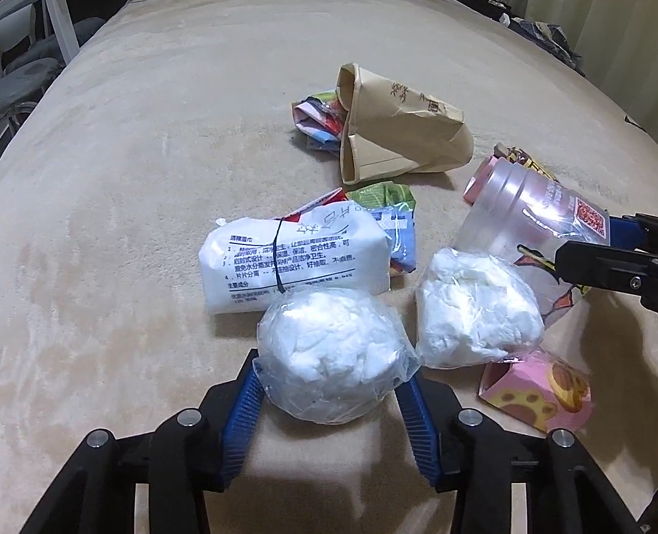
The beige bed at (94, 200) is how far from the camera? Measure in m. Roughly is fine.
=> Its depth is about 0.16 meters.
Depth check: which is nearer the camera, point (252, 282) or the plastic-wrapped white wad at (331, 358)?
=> The plastic-wrapped white wad at (331, 358) sits closer.
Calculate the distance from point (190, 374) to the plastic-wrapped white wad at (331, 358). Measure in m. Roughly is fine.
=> ~0.07 meters
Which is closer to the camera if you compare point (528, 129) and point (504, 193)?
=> Point (504, 193), I think.
